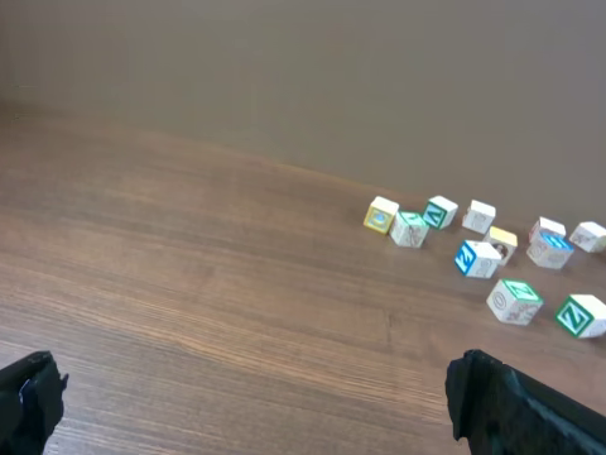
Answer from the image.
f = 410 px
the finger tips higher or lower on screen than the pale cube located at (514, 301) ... Lower
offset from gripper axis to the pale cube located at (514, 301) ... Right 23.9 centimetres; down 15.8 centimetres
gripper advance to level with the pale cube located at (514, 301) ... 24.4 centimetres
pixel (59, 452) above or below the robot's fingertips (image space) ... Below
